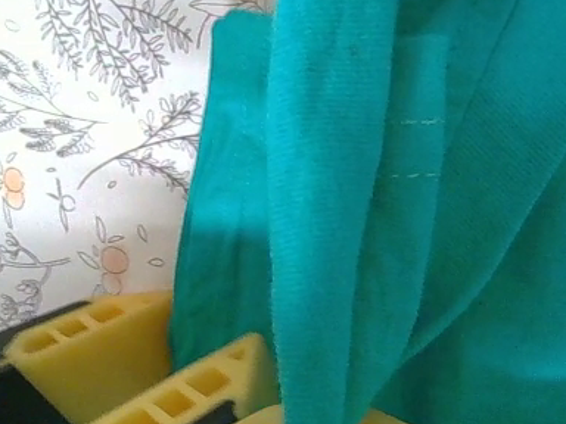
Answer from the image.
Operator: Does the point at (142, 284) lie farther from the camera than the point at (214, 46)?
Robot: yes
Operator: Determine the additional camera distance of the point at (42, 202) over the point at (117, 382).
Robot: 4.6cm
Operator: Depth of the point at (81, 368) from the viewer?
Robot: 18.2cm
